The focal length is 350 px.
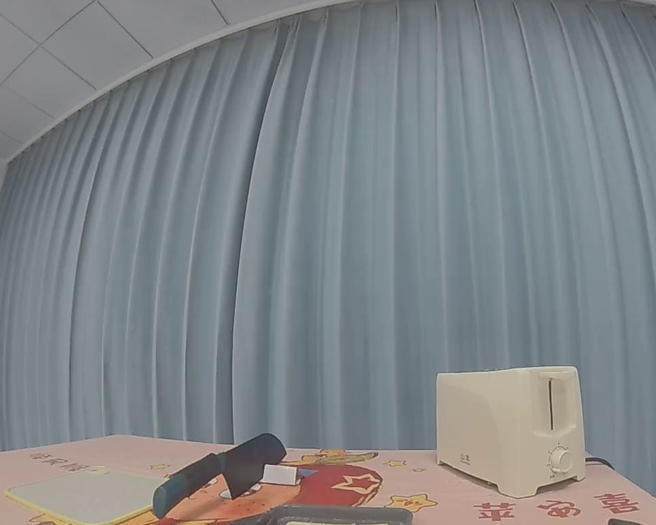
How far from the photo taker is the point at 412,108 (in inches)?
51.41

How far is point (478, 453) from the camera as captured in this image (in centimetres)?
37.4

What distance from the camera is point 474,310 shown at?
1.02 metres

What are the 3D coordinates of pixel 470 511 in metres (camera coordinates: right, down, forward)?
(0.136, 0.258, 0.283)

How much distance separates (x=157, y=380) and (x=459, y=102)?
5.306 ft

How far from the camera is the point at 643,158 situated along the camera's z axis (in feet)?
3.06

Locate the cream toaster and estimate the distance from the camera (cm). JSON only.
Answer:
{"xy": [511, 428], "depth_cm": 32.9}

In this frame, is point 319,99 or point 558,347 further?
point 319,99

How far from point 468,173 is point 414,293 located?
1.491ft

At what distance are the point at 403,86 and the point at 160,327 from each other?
1.39 metres

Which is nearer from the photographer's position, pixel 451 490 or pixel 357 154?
pixel 451 490

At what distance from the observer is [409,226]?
1.18m

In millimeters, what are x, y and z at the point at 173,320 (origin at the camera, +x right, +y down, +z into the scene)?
(-667, 220, 1508)

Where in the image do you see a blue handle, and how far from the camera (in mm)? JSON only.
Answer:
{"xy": [200, 477], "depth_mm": 348}

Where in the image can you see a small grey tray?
(397, 522)

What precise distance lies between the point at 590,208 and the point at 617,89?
0.61m

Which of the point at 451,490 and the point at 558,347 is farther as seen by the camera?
the point at 558,347

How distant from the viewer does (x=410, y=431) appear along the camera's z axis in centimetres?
98.2

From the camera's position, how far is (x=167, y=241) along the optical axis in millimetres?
1631

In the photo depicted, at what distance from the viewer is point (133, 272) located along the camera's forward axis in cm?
166.4
